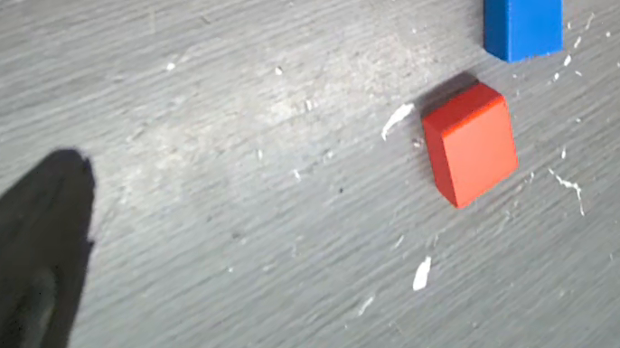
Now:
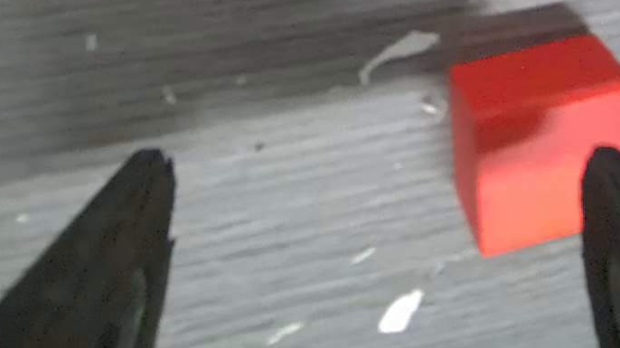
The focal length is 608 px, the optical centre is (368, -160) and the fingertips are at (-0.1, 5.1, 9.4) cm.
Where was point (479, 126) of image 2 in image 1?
[444, 141]
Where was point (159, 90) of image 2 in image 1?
[291, 172]
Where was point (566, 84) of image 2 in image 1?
[477, 112]
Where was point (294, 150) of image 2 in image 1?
[357, 188]
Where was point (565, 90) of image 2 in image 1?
[478, 116]
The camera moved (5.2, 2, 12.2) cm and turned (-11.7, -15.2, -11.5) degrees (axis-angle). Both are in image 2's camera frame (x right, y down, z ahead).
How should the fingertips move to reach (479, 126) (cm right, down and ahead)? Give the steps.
In image 1: (444, 141)
Lens distortion: small, but non-square pixels can throw off triangulation
Depth by eye ≈ 10.4 cm
Right of the camera ≈ 1.9 cm
Down from the camera ≈ 4.6 cm
Offset = (right, down, depth) − fingertips = (1.9, 4.6, 10.4) − (-0.1, 5.1, 9.4) = (2.0, -0.5, 1.0) cm
Is that point where the fingertips would close? maybe
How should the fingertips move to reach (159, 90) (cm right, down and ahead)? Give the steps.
In image 1: (291, 172)
Lens distortion: small
Corrected for the turn = (291, 172) rotated by (11.7, 15.2, 11.5) degrees = (405, 19)
Disparity in x = 405 − 159 = 246 px
Pixels from centre = 405 − 368 = 37 px
Depth = (focal length × move right − pixels from centre × move ahead) / disparity = (608 × 5.2 − 37 × 12.2) / 246 = (3161.6 − 451.4) / 246 = 2710.2 / 246 = 11.0 cm
Right of the camera ≈ -3.8 cm
Down from the camera ≈ 4.2 cm
Offset = (right, down, depth) − fingertips = (-3.8, 4.2, 11.0) − (-0.1, 5.1, 9.4) = (-3.7, -0.9, 1.6) cm
Is that point where the fingertips would close? no
